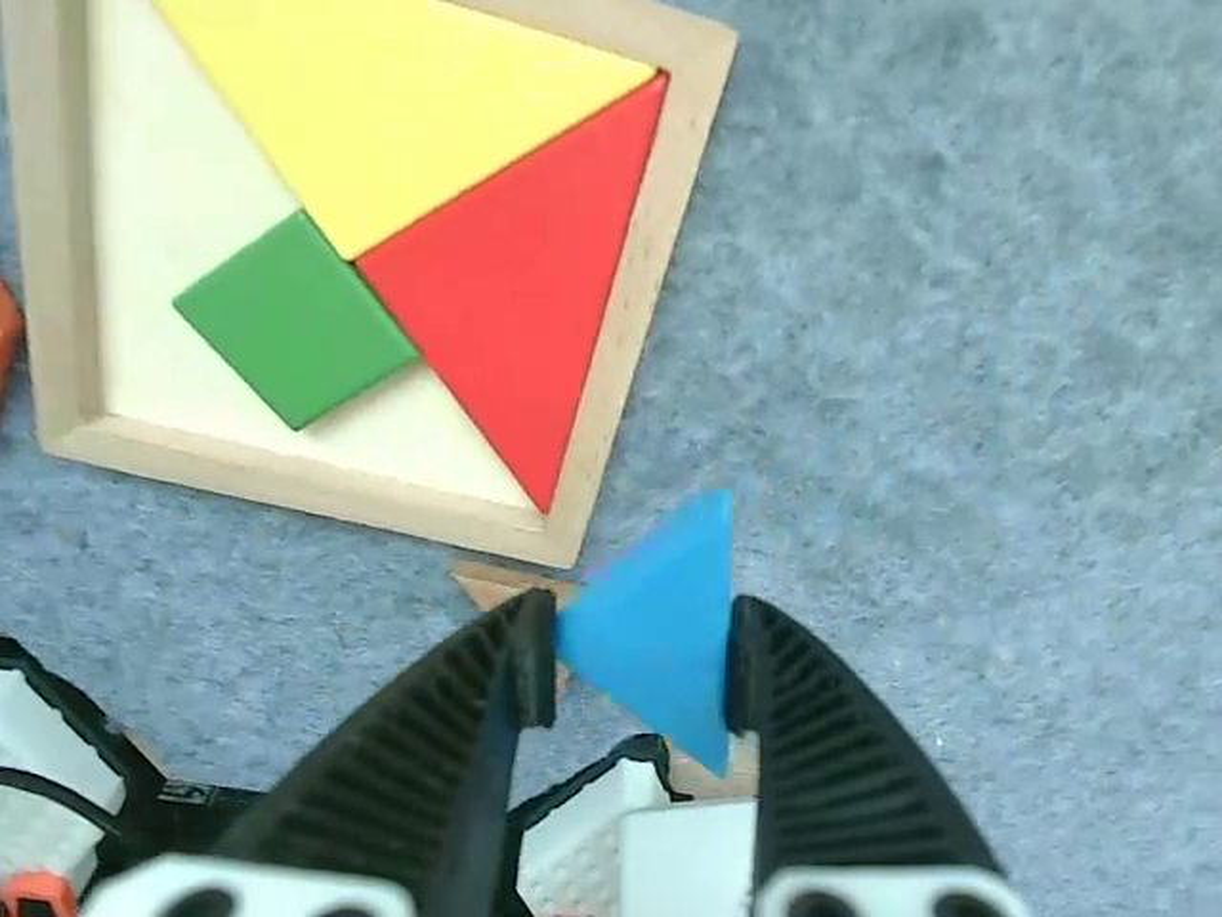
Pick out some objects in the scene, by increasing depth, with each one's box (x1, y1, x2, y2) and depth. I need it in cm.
1. yellow triangle block: [157, 0, 655, 260], 15.0 cm
2. wooden puzzle tray: [2, 0, 737, 567], 16.4 cm
3. red triangle block: [357, 75, 668, 512], 16.6 cm
4. green square block: [174, 212, 418, 430], 16.9 cm
5. orange block: [0, 281, 23, 403], 17.4 cm
6. wooden triangle block: [451, 560, 758, 799], 20.7 cm

